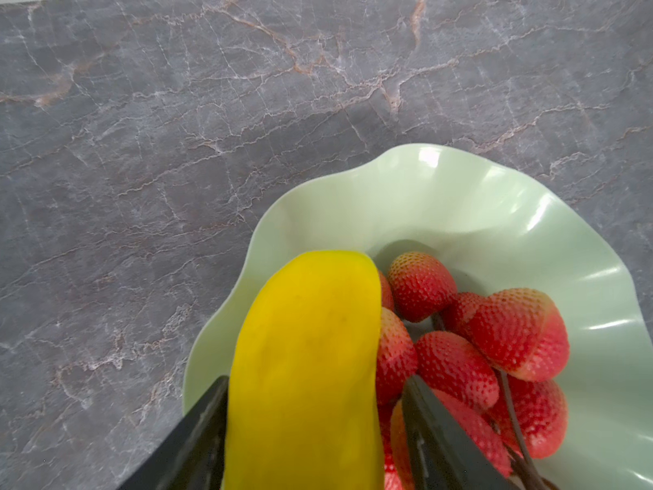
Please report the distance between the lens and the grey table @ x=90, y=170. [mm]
168 mm
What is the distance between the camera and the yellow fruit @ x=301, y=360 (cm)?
8.4 cm
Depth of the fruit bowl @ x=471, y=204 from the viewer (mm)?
158 mm
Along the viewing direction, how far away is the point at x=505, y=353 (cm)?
12.0 cm
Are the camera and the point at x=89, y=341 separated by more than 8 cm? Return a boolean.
true
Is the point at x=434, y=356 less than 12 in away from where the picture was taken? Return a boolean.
true
